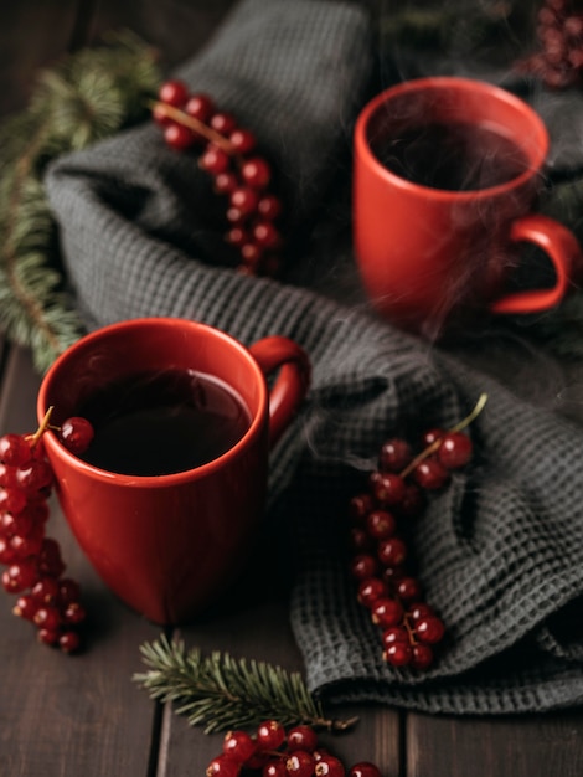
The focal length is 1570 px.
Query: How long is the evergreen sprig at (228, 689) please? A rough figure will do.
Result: 0.08 metres
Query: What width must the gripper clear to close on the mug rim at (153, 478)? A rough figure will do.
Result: 0.08 metres
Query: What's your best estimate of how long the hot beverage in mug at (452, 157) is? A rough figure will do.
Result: 0.07 metres
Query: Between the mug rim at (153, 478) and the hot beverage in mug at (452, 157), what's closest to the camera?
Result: the mug rim
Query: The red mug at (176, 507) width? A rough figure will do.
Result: 0.08 metres
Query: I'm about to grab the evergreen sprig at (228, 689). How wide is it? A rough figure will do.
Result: 0.03 metres
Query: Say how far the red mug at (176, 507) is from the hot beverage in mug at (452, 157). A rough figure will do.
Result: 0.23 metres
